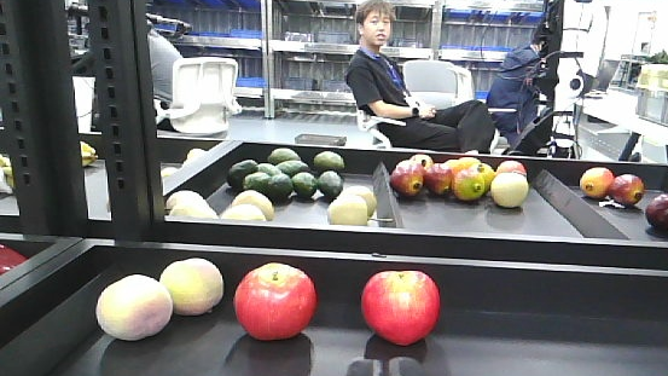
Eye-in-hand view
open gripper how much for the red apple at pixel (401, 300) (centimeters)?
I'd put it at 9.6 cm.
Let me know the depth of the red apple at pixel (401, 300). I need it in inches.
27.9 in, roughly.
